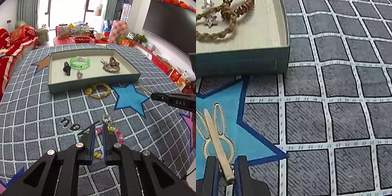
Am I right that point (258, 89) is closer to the camera than the beige rabbit-shaped hair clip at (213, 130), or not? Yes or no?
no
farther from camera: point (309, 42) or point (357, 6)?
point (357, 6)
Point (355, 85) vs point (353, 159): how much deeper into the scene is the first? Answer in centimetres.
4.1 centimeters
Distance of point (338, 30) from the lens? Answer in centimetres.
25.9 centimeters
Compute the norm of the vector from the beige rabbit-shaped hair clip at (213, 130) to point (357, 6). Answer in centimetres.
27.4 centimeters
Depth estimate for point (375, 30), please. Answer in centimetres.
27.2 centimeters
